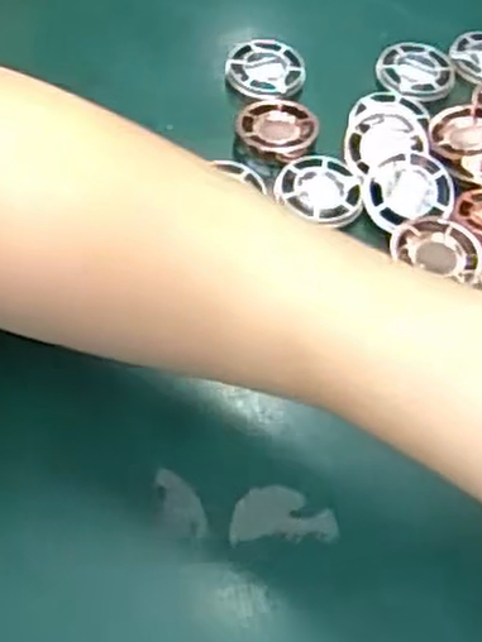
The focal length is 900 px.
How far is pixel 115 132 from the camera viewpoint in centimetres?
28.1

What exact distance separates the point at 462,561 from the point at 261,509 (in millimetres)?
71

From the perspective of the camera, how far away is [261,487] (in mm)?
333

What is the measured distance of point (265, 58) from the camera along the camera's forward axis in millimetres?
448

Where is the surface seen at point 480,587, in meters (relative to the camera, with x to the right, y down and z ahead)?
(0.081, 0.089, 0.319)

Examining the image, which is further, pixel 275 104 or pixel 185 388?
pixel 275 104

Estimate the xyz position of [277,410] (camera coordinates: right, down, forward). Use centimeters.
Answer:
(1.4, 3.3, 34.8)

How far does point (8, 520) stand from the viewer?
1.055 ft

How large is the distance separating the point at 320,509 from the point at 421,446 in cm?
8.3

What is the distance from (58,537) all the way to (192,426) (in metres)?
0.06

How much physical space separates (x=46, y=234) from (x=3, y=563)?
11.8 centimetres

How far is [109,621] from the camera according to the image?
31.3 cm

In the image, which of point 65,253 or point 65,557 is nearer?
point 65,253

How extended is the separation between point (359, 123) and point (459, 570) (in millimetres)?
206

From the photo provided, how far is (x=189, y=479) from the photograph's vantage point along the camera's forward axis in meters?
0.33

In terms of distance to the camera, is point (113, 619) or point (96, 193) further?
point (113, 619)

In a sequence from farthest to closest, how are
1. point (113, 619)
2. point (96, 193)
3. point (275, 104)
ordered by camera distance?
1. point (275, 104)
2. point (113, 619)
3. point (96, 193)

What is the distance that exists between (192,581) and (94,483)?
0.05m

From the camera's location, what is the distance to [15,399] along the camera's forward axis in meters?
0.33

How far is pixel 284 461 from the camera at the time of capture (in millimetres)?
340

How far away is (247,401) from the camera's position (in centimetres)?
34.9

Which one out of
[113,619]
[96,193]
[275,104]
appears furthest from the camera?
[275,104]

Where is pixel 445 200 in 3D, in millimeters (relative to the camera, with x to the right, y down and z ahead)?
(91, -54, 396)
